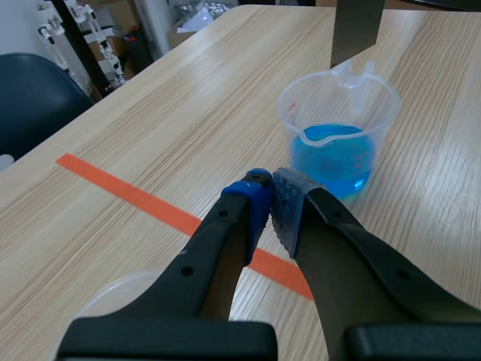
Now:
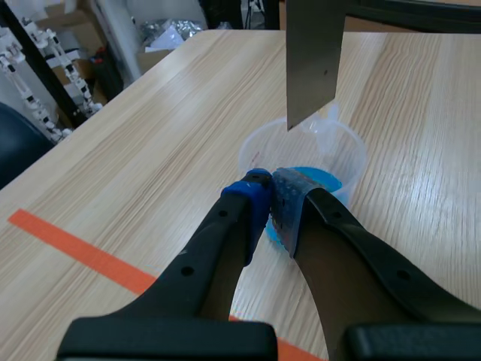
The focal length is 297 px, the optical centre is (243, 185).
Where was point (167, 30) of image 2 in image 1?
[199, 12]
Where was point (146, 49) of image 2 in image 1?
[178, 29]
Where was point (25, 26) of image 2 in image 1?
[66, 1]
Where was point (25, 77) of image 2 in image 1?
[63, 51]
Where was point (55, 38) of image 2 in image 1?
[92, 14]
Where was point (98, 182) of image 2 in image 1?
[137, 134]
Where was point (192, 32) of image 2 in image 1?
[224, 13]
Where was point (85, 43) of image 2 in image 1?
[119, 22]
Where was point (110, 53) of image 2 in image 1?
[142, 33]
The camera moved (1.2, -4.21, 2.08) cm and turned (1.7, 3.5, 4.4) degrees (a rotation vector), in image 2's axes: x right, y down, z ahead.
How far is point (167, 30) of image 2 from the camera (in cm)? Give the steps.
In image 1: (199, 12)
Lens distortion: small
With the camera's turn undone = (199, 12) rotated by (-1.7, -3.5, -4.4) degrees = (168, 26)
Disparity in y = 26 - 30 = -4 px, too small to triangulate
Depth by eye: about 218.3 cm
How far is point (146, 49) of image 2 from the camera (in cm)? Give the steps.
In image 1: (178, 29)
Lens distortion: small
With the camera's turn undone = (178, 29) rotated by (-1.7, -3.5, -4.4) degrees = (148, 44)
Disparity in y = 44 - 49 = -5 px, too small to triangulate
Depth by eye: about 221.5 cm
